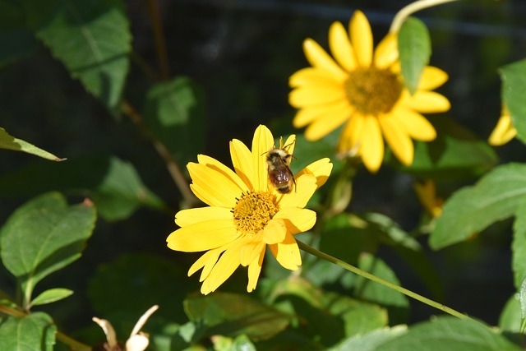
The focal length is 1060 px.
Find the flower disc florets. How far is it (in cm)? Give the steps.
Location: (253, 212)
Opposite edges: (237, 230), (270, 193)
Apparent size = sqrt((270 - 237)**2 + (230 - 193)**2) = 50 px
True size ~ 1.5 cm
Distance from the camera = focal length * true size / apparent size = 1060 * 1.5 / 50 = 31.8 cm
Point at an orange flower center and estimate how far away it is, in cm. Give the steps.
Location: (373, 90)
Opposite edges: (344, 86), (401, 93)
Apparent size = sqrt((401 - 344)**2 + (93 - 86)**2) = 57 px
True size ~ 2.3 cm
Distance from the camera = focal length * true size / apparent size = 1060 * 2.3 / 57 = 42.8 cm
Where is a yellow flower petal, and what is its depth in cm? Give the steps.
Location: (202, 236)
Opposite edges: (168, 242), (235, 229)
Apparent size = sqrt((235 - 168)**2 + (242 - 229)**2) = 68 px
True size ~ 2.1 cm
Distance from the camera = focal length * true size / apparent size = 1060 * 2.1 / 68 = 32.7 cm
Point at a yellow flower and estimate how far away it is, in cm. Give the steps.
Location: (244, 213)
Opposite edges: (188, 270), (328, 159)
Apparent size = sqrt((328 - 188)**2 + (270 - 159)**2) = 179 px
True size ~ 5.4 cm
Distance from the camera = focal length * true size / apparent size = 1060 * 5.4 / 179 = 32.0 cm
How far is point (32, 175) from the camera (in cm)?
47.5
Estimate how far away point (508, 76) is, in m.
0.374
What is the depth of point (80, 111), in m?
0.573
